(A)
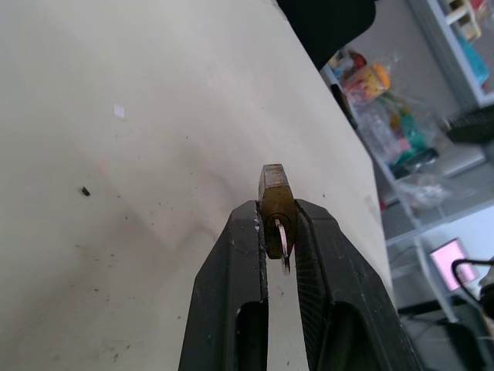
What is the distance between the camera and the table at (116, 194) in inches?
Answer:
4.3in.
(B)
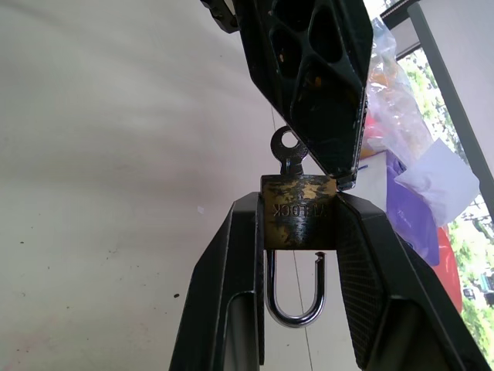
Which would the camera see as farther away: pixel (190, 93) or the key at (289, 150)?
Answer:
Pixel (190, 93).
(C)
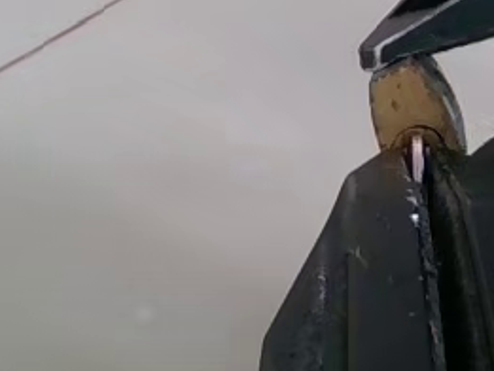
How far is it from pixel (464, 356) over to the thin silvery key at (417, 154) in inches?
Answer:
1.3in.
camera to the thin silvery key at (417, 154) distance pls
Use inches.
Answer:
3.6in.
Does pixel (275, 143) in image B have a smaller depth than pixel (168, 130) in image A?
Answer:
Yep.
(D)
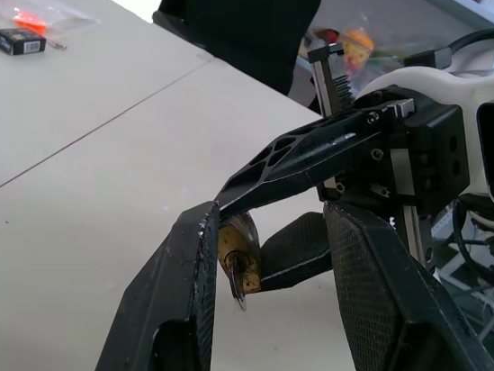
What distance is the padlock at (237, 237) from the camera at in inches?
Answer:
4.1in.
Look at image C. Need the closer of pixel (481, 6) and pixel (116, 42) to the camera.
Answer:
Pixel (481, 6).
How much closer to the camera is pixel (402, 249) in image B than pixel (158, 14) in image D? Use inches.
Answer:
35.7in.
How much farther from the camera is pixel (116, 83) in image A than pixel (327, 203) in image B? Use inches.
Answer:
1.7in.
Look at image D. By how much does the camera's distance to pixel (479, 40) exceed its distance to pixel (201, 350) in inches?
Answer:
4.7in.
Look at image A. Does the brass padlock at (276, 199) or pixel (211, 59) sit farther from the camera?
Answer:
Pixel (211, 59).
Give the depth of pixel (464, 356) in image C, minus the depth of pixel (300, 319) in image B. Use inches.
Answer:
-1.8in.
